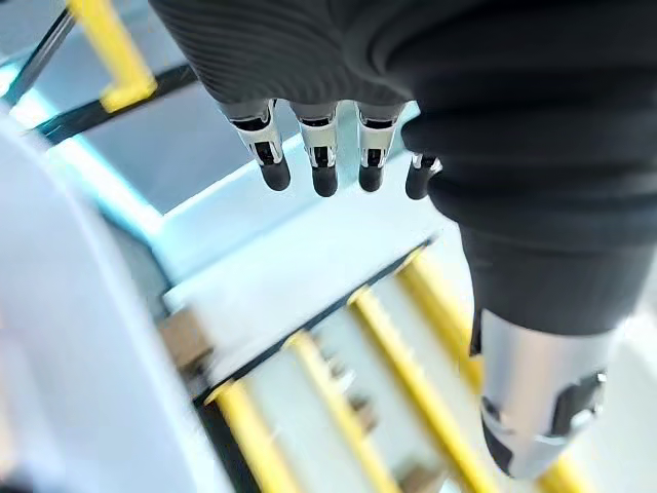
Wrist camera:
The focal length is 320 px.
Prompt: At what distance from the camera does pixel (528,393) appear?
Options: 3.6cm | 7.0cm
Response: 7.0cm

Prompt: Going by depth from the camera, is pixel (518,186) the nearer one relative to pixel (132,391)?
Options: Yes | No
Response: Yes

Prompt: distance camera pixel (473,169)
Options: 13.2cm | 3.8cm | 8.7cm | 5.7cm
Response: 5.7cm

